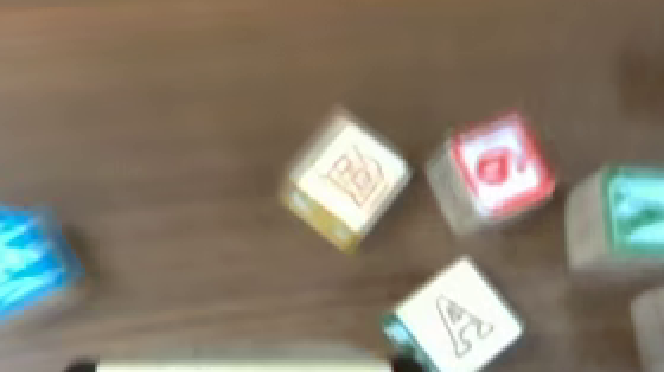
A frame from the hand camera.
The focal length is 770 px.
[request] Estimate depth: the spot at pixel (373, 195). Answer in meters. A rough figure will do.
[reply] Looks like 0.28m.
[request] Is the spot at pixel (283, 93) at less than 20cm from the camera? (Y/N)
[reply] N
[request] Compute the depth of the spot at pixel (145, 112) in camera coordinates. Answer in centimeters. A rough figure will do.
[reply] Maybe 31cm.
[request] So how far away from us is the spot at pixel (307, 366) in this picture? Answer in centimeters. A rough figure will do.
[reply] Somewhere near 9cm.
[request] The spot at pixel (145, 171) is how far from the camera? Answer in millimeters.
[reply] That's 303mm.
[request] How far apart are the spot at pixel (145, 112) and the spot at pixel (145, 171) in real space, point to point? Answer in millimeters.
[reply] Somewhere around 26mm.
